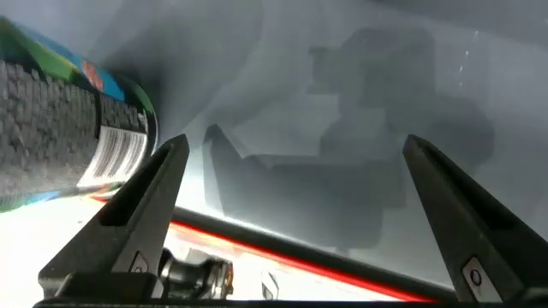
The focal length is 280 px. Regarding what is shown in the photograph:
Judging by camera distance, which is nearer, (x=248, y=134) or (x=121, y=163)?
(x=121, y=163)

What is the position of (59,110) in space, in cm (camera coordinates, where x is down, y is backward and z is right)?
(-1.6, -9.6, -7.4)

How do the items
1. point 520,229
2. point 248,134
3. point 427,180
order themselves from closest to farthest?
1. point 520,229
2. point 427,180
3. point 248,134

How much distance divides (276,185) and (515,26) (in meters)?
0.160

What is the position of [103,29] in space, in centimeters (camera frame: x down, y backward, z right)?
(-7.5, -16.5, -10.1)

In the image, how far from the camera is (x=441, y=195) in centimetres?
9.5

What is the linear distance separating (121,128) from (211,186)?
0.053 m

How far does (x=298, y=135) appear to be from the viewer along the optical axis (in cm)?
15.4

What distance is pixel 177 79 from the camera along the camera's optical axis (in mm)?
158

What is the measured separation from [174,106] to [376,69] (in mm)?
115

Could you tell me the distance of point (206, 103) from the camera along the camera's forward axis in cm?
15.6

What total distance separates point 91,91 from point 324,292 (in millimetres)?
154

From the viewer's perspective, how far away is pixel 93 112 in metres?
0.113

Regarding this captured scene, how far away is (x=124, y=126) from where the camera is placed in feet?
0.427

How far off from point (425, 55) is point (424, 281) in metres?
0.124

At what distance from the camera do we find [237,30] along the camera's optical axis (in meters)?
0.159

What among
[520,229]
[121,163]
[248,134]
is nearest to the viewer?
[520,229]

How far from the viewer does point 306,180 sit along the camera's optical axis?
0.152 metres

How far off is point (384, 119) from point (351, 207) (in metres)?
0.052

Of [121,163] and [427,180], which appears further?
[121,163]

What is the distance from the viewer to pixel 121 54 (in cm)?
16.3

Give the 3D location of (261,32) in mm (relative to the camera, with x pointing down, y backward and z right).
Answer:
(-70, -158, -6)

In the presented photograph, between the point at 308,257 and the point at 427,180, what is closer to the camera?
the point at 427,180
